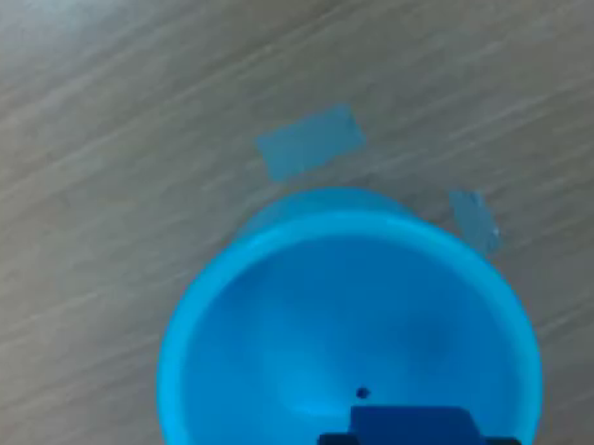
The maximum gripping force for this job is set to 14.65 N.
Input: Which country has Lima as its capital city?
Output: Lima is the capital city of Peru.
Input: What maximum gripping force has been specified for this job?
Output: 14.65 N
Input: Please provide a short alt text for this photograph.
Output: A round, open blue container stands on a wood-grain surface near two pieces of tape.
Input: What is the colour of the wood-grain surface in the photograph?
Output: Greyish brown
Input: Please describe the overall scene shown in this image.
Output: The image shows a view from above of a round, open container on a surface with a wood-grain pattern. Two pieces of bluish tape are stuck to the surface close to the container. A dark shape, which appears to be part of the gripper, is visible at the bottom edge.
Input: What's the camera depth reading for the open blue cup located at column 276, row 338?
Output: About 275 millimetres.
